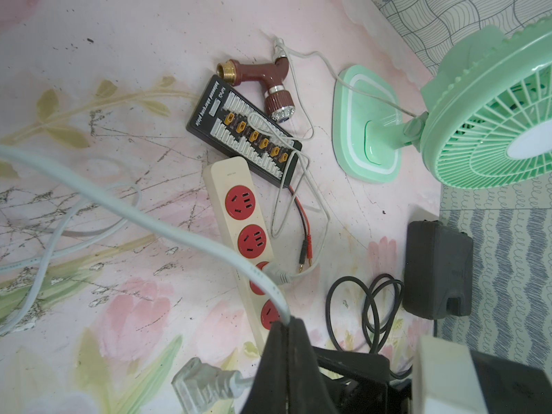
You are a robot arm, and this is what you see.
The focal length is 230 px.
The spot at pixel 27,301 appears at a camera distance of 7.8 inches.
The spot at pixel 528,19 and the spot at pixel 430,60 differ in depth, and the closer of them is the spot at pixel 528,19.
Judging by eye, the spot at pixel 69,253 is 8.4 inches from the camera.
From the lens, the spot at pixel 177,365 is about 10.2 inches away.
The distance between the lens and the spot at pixel 515,368 is 3.9 inches.
The camera's distance to the spot at pixel 56,218 comes out to 8.2 inches.
